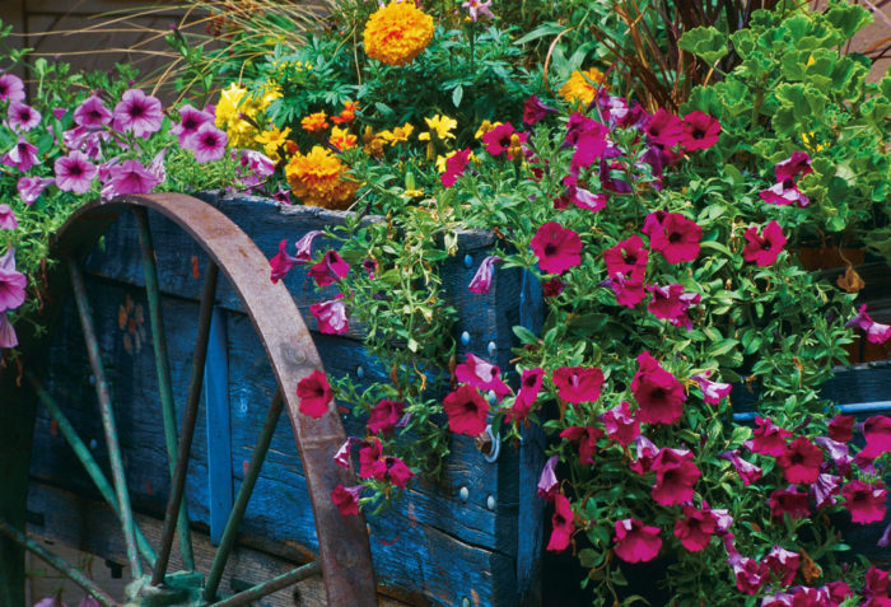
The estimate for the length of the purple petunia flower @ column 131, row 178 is 0.06 m.
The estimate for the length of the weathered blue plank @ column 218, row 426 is 0.28 m.
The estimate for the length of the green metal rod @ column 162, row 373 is 0.44 m.
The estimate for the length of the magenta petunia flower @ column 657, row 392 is 0.07 m.
